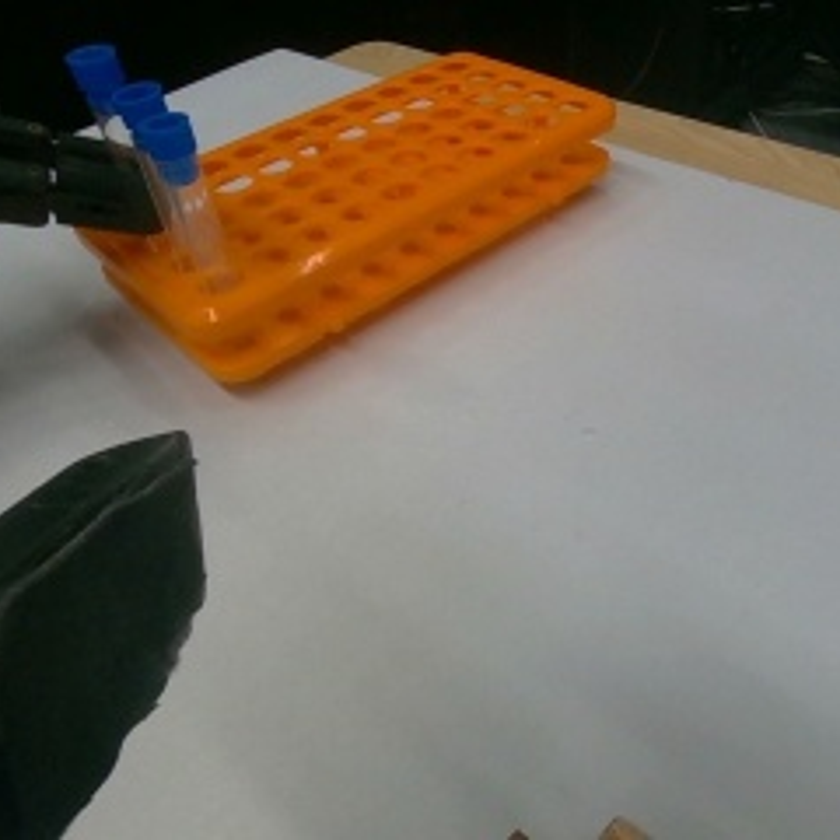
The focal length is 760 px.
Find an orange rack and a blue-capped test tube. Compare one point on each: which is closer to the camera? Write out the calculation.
Orange rack: pixel (386, 183), depth ≈ 33.9 cm
Blue-capped test tube: pixel (166, 131), depth ≈ 24.0 cm
Comparison: 24.0 < 33.9
Closer to the camera: blue-capped test tube
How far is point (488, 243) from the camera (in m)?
0.384
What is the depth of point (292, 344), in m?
0.308
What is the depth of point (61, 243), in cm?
41.5
